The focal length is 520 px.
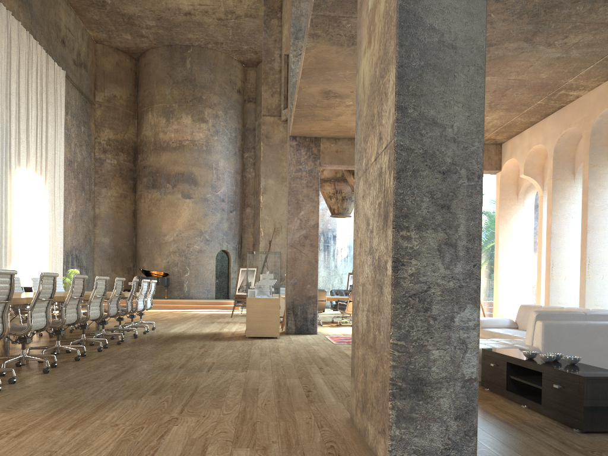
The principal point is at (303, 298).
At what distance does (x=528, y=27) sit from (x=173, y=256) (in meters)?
19.3

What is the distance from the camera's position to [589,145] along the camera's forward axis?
7.63 m

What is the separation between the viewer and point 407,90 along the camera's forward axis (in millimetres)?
2509

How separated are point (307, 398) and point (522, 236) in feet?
26.1

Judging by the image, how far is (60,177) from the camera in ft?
61.6

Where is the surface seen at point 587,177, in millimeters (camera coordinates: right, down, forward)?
(4160, -1771, 7656)

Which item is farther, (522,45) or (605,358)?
(522,45)

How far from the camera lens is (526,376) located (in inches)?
170

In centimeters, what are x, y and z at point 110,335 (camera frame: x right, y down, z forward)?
(-297, 56, 801)

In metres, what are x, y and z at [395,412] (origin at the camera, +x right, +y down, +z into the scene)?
(0.45, 0.56, 2.54)

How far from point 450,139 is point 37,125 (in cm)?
1771

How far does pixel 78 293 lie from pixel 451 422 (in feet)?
17.2

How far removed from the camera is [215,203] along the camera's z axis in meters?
23.7

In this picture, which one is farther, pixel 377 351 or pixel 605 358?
pixel 605 358

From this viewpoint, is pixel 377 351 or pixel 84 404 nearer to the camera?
pixel 377 351

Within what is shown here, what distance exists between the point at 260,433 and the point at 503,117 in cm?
774

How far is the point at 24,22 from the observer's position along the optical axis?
637 inches

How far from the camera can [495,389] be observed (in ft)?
15.0

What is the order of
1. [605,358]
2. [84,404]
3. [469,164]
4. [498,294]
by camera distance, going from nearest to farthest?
[469,164], [84,404], [605,358], [498,294]

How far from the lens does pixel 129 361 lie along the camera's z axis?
6214 mm

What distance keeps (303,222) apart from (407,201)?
25.4 feet

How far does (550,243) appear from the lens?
8631 mm

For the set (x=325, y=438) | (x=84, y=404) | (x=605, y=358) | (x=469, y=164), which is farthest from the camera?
(x=605, y=358)
